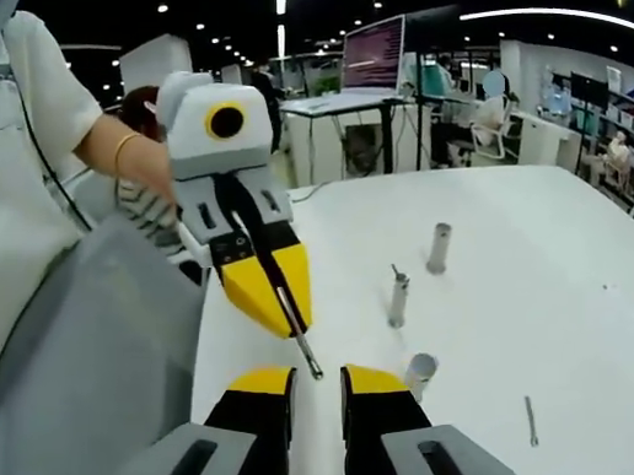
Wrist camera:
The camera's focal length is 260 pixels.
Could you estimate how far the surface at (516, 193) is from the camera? Close to 47.7 centimeters.
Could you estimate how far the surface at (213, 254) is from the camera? Close to 13.8 centimeters.
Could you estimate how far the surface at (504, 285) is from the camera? Close to 26.7 centimeters.
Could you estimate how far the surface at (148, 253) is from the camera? Close to 26.6 centimeters.
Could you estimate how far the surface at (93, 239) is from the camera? Close to 20.3 centimeters.
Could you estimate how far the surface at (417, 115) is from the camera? Close to 180.1 centimeters.
